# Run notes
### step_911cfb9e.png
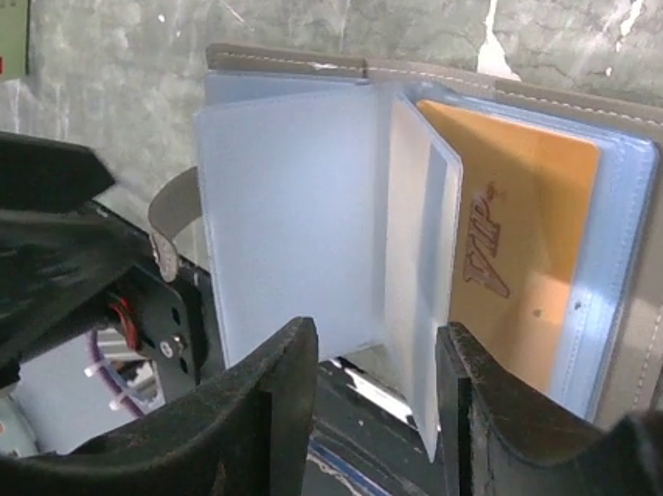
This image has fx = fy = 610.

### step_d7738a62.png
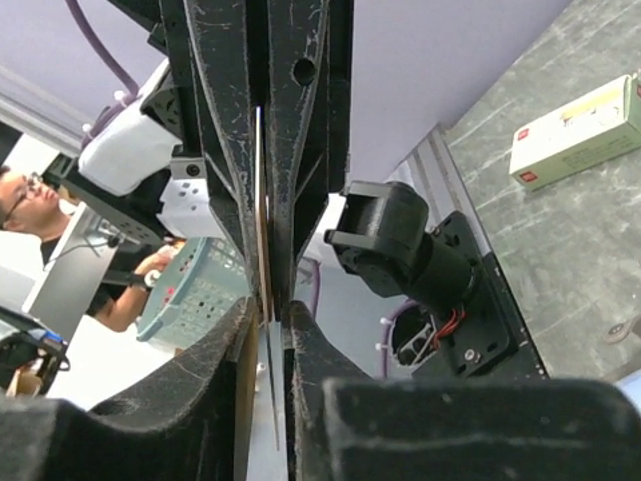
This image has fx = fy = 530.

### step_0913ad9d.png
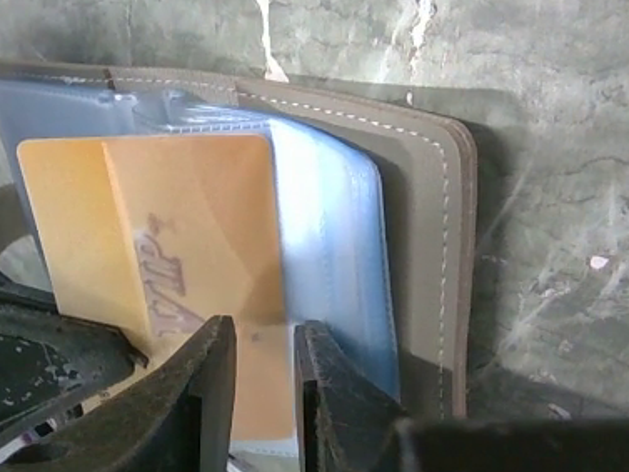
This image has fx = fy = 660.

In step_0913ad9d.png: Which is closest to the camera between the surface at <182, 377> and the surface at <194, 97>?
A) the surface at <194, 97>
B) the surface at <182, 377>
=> B
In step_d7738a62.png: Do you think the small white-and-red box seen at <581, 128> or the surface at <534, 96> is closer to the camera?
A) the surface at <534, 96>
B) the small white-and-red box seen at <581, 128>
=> B
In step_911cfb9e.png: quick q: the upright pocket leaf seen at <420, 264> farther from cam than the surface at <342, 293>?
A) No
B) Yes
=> A
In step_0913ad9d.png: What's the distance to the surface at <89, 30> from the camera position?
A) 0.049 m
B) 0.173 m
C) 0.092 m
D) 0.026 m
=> B
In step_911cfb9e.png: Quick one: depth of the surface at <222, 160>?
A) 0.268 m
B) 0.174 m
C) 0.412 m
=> B
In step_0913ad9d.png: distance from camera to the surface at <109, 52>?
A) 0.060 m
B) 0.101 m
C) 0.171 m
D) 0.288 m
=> C
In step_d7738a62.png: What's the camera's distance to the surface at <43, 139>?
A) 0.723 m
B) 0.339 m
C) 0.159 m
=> A
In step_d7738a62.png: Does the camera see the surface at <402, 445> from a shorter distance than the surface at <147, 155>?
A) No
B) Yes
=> B
